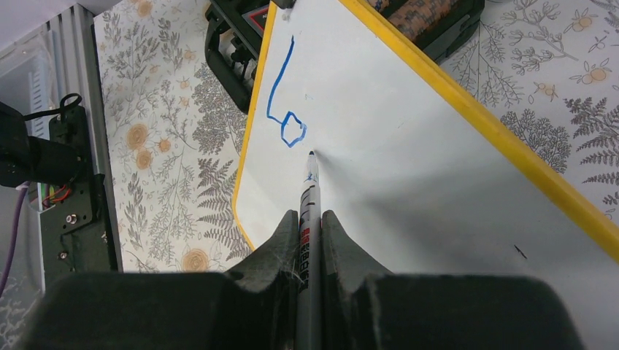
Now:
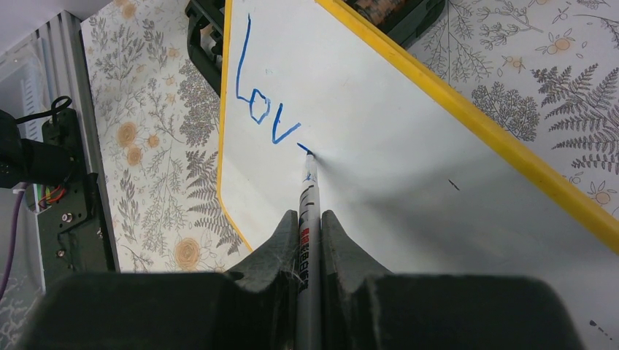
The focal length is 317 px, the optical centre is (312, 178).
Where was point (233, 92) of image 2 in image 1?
[264, 111]
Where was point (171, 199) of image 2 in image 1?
[180, 207]
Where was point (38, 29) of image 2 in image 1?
[49, 21]
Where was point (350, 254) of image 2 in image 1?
on the gripper
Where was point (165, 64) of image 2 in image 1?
[180, 66]
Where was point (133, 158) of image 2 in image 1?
[142, 161]
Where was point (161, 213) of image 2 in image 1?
[170, 221]
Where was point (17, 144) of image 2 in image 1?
[24, 142]
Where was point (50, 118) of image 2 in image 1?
[58, 115]
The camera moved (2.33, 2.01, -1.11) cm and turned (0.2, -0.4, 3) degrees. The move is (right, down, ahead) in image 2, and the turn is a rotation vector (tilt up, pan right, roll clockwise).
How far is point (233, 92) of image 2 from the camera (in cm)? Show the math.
Same point in image 1: (264, 111)
Lens distortion: small
Corrected for the turn = (264, 111) rotated by (-0.2, 0.4, -3) degrees = (263, 115)
Disparity in x = 263 - 233 = 30 px
Pixels from centre = 263 - 312 = -49 px
Depth = (focal length * move right - pixels from centre * move ahead) / disparity = (317 * 2.33 - (-49) * (-1.11)) / 30 = (738.61 - 54.39) / 30 = 684.22 / 30 = 22.8 cm
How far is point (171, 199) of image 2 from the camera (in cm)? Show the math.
Same point in image 1: (180, 207)
Lens distortion: small
Corrected for the turn = (180, 207) rotated by (-0.2, 0.4, -3) degrees = (184, 215)
Disparity in y = 215 - 199 = 16 px
Pixels from centre = 215 - 178 = 37 px
Depth = (focal length * move down - pixels from centre * move ahead) / disparity = (317 * 2.01 - 37 * (-1.11)) / 16 = (637.17 - (-41.07)) / 16 = 678.24 / 16 = 42.4 cm
